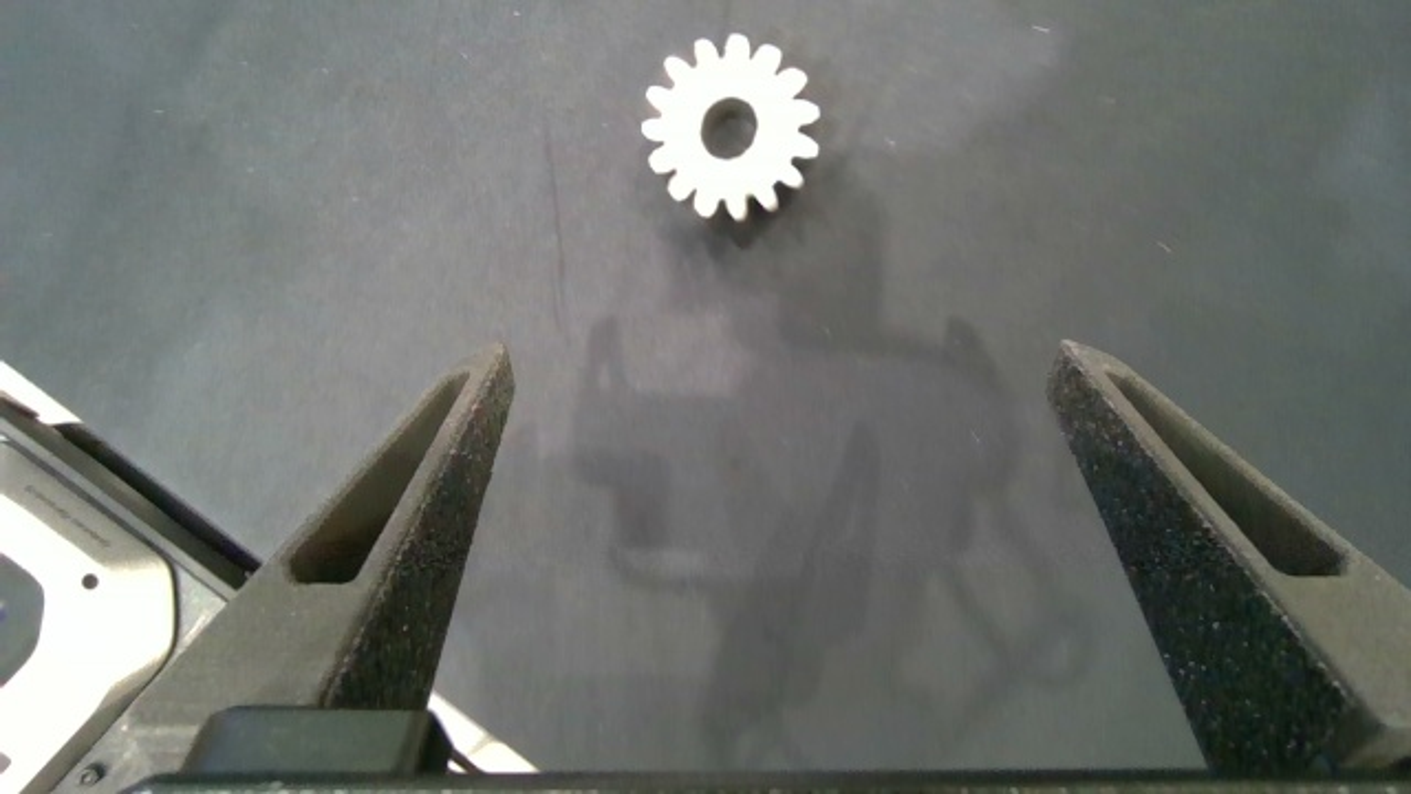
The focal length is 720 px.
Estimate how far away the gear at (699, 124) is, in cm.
17.3
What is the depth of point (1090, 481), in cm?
11.4
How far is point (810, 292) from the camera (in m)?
0.20
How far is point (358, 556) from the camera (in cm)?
8.8
